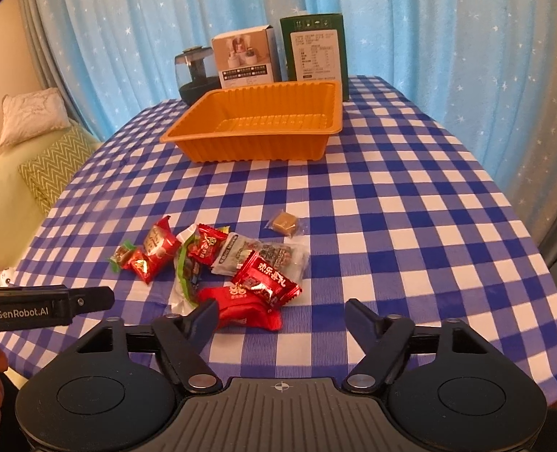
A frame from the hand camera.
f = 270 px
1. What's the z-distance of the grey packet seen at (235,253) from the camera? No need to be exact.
26 cm
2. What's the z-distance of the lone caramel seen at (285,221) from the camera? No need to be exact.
29 cm
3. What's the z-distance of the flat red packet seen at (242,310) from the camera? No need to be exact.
21 cm
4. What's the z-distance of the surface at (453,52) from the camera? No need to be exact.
57 cm
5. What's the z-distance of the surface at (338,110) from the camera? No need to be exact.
36 cm
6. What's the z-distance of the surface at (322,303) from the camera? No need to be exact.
23 cm
